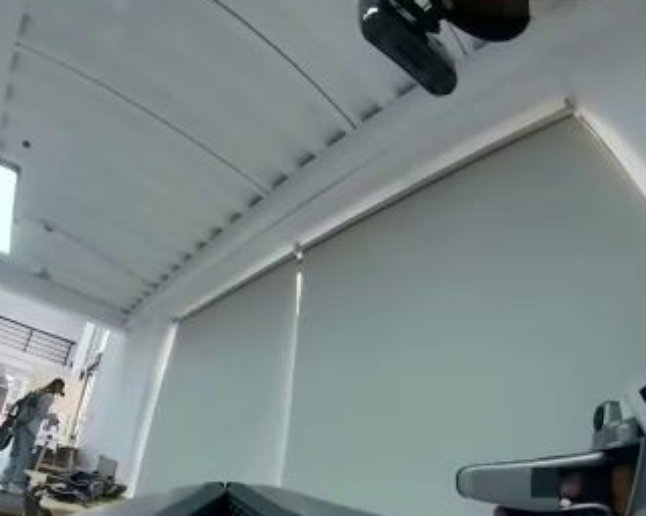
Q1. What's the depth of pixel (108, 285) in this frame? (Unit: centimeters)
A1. The camera is 274.8 cm from pixel (108, 285).

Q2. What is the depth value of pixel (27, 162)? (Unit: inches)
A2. 59.0 in.

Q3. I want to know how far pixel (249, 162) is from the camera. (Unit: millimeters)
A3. The camera is 1863 mm from pixel (249, 162).

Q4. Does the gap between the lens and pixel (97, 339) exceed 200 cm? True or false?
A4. true

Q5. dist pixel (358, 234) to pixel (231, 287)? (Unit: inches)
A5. Around 43.2 in, point to point.

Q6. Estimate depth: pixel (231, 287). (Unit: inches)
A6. I'd say 91.5 in.

